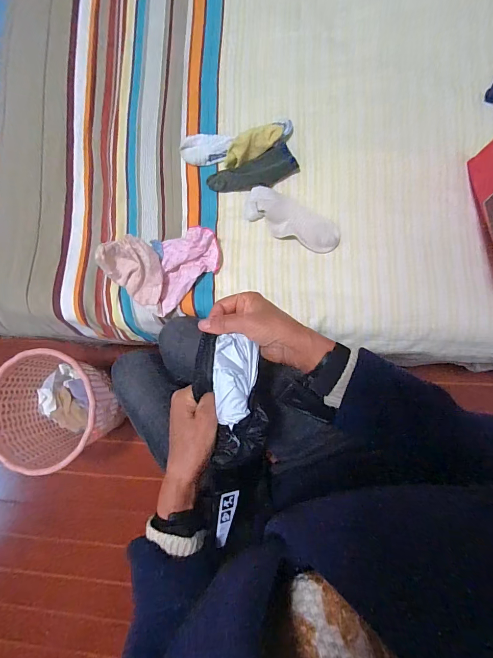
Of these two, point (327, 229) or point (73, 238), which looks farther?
point (73, 238)

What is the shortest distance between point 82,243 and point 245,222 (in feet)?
1.021

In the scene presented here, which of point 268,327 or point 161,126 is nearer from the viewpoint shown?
point 268,327

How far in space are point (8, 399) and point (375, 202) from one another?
0.905 metres

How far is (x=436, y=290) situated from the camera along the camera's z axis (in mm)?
525

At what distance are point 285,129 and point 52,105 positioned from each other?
0.444m

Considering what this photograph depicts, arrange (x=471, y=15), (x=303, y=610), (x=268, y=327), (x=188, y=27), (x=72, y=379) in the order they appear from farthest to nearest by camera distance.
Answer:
(x=72, y=379) → (x=188, y=27) → (x=471, y=15) → (x=268, y=327) → (x=303, y=610)

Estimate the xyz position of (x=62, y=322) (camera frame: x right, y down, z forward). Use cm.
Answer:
(-34.0, -1.3, 61.9)

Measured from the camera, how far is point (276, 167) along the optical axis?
559 millimetres

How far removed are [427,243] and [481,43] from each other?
0.333m

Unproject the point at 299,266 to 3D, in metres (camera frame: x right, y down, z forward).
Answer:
(0.090, -0.105, 0.568)

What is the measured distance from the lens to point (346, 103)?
569mm

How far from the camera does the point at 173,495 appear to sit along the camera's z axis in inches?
12.88

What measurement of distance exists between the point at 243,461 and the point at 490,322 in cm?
43.5

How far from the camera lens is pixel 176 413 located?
35.9 cm

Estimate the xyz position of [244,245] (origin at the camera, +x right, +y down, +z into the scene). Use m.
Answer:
(-0.004, -0.143, 0.580)

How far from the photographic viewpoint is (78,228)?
63.5cm

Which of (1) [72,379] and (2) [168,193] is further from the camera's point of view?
(1) [72,379]

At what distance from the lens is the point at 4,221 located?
2.078 ft

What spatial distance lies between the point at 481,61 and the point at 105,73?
0.649 metres

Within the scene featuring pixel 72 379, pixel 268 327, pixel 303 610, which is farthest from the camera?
pixel 72 379

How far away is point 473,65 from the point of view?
0.543m

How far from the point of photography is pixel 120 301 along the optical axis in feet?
1.949
